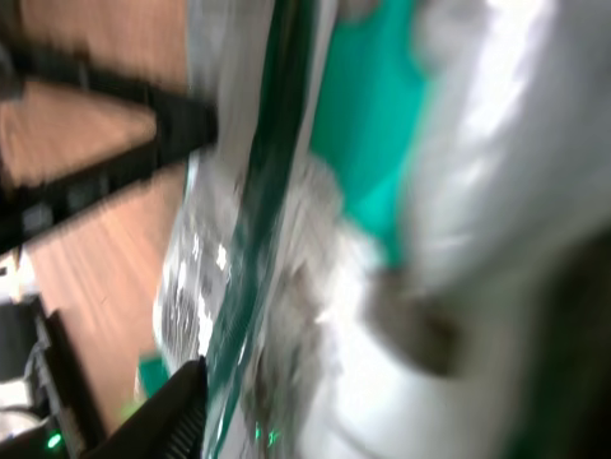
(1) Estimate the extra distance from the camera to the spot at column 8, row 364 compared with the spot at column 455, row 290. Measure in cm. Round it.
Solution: 193 centimeters
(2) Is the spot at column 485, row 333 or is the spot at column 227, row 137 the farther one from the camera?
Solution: The spot at column 227, row 137
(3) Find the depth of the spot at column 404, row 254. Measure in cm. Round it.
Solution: 8 centimeters
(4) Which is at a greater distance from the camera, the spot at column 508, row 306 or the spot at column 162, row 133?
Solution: The spot at column 162, row 133
